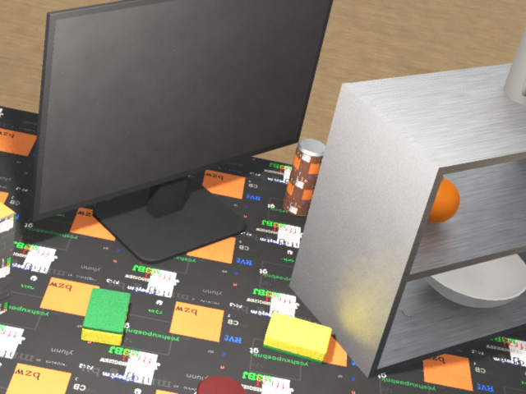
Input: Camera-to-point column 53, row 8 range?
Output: 3.86 m
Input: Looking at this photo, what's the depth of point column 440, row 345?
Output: 1.60 m
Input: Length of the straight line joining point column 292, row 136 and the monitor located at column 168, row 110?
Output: 0.32 m
